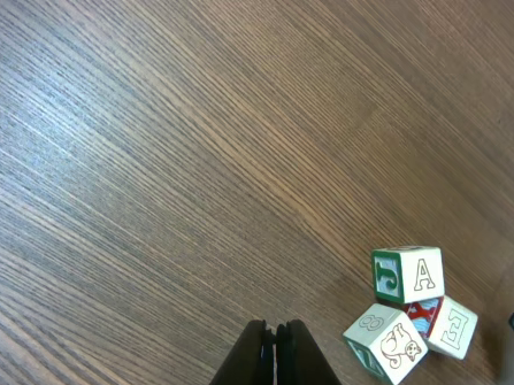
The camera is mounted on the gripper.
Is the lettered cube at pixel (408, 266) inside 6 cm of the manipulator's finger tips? No
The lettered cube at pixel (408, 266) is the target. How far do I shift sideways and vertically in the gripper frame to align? 7.5 cm right / 5.3 cm down
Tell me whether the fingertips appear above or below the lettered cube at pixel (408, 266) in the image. Below
